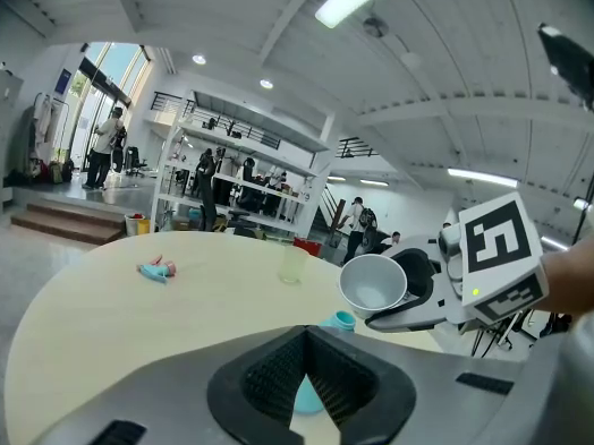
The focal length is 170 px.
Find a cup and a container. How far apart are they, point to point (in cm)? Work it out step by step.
Cup: at (374, 283), depth: about 21.4 cm
Container: at (341, 319), depth: about 17.6 cm
Offset across the image: about 6.1 cm
Depth offset = 21.4 - 17.6 = 3.8 cm
Distance = sqrt(offset across the image^2 + depth offset^2) = sqrt(6.1^2 + 3.8^2) = 7.2 cm
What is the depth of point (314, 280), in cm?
59.8
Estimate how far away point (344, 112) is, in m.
2.443
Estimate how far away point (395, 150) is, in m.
3.260
